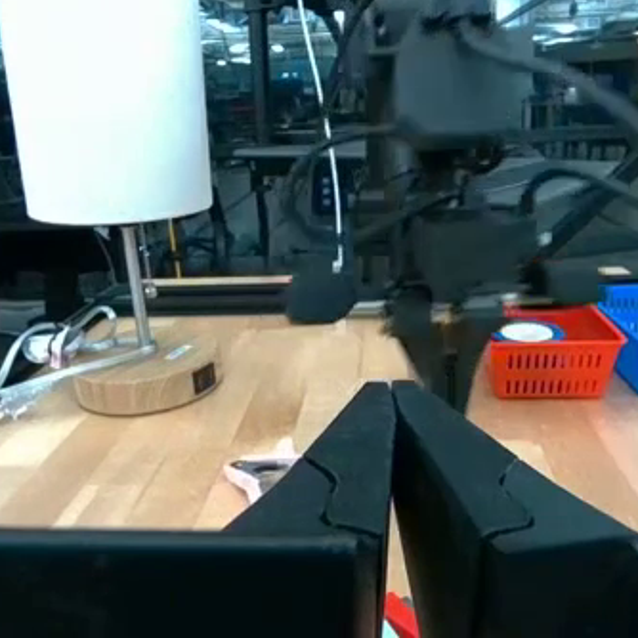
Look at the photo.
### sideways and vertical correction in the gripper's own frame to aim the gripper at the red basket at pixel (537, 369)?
Right 17 centimeters and down 18 centimeters.

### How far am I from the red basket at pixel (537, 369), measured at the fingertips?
Roughly 45 centimeters.

